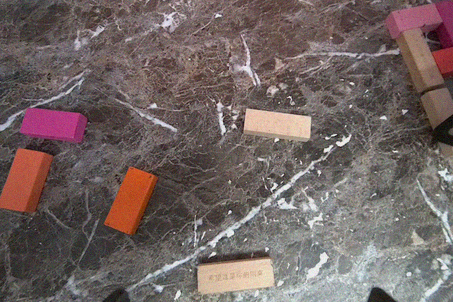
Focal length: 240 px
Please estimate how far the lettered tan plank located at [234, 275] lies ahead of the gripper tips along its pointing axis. Roughly 4.1 in.
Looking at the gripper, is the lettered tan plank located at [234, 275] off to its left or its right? Left.
